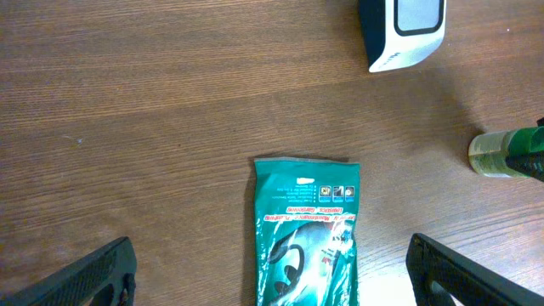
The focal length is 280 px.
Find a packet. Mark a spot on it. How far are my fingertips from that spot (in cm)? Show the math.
Where the fingertips would meet: pixel (270, 250), depth ~ 9.5 cm
Packet: pixel (307, 188), depth ~ 34.0 cm
Forward = object depth - fingertip depth = 34.0 - 9.5 = 24.5 cm
Right of the fingertips ~ 4.3 cm
Down from the fingertips ~ 0.9 cm
Distance = sqrt(forward**2 + right**2 + down**2) = sqrt(24.5**2 + 4.3**2 + 0.9**2) = 24.9 cm
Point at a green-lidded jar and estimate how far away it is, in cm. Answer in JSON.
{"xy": [505, 152], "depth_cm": 36.5}
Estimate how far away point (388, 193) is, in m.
0.387
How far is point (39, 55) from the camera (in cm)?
29.8
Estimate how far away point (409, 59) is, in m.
0.374
